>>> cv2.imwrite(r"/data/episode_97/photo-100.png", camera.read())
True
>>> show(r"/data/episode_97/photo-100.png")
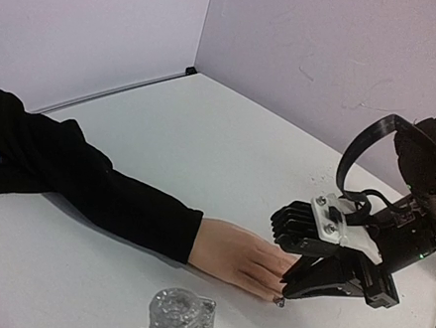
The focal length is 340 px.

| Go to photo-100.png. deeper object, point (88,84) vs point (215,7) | Point (215,7) |
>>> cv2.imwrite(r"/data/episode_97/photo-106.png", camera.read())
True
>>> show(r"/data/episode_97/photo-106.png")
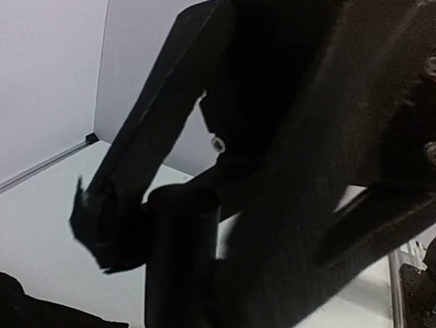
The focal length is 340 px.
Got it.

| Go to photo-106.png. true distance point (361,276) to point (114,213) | 597 millimetres |
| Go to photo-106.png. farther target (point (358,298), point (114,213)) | Point (358,298) |
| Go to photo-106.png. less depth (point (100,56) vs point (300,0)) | Point (300,0) |
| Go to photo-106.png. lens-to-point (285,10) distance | 91 millimetres |
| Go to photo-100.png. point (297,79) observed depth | 752 millimetres |
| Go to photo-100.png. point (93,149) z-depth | 422 millimetres |
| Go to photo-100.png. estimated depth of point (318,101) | 741 millimetres |
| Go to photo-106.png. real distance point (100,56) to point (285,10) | 755 millimetres |
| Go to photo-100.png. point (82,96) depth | 657 millimetres |
